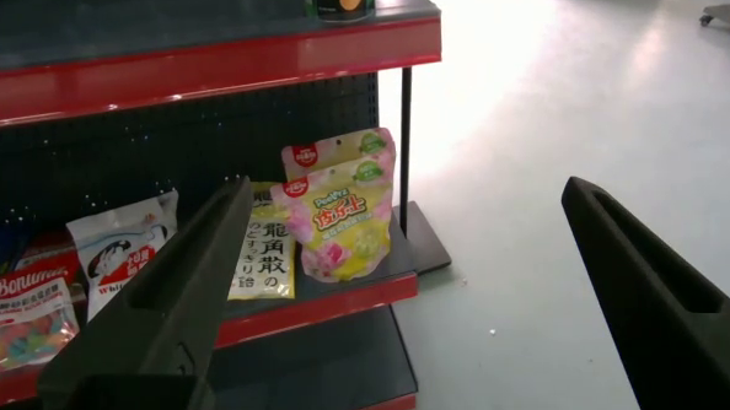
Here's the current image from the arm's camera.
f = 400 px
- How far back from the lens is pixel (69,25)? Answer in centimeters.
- approximately 38.2 centimeters
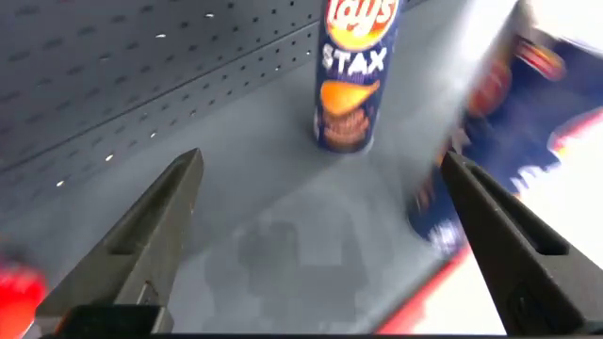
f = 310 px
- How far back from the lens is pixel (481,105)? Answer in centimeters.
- approximately 17.3 centimeters
